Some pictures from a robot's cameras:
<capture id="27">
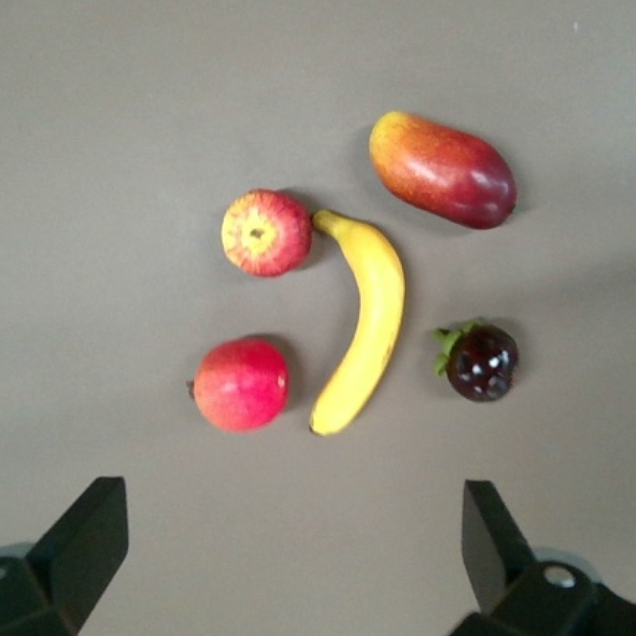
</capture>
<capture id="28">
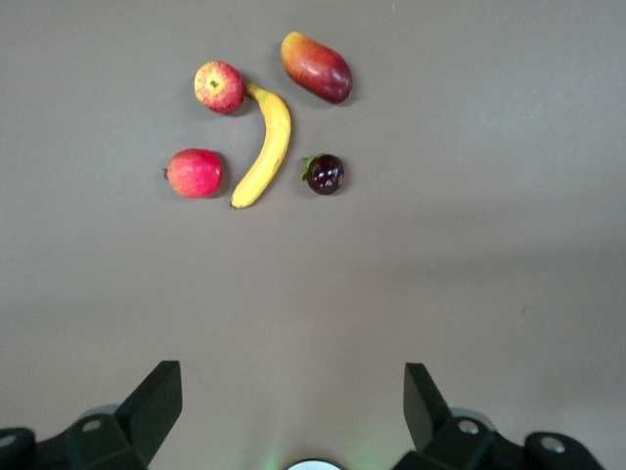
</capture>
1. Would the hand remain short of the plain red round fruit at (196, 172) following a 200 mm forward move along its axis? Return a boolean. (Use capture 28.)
true
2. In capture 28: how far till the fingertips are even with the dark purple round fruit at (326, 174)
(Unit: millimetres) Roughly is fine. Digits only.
406
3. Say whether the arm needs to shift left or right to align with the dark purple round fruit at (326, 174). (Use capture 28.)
right
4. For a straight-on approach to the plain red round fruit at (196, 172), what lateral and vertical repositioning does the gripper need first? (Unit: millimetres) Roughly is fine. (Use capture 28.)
164 left, 124 up
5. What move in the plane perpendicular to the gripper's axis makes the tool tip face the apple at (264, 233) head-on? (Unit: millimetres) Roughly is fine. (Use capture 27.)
40 left, 84 up
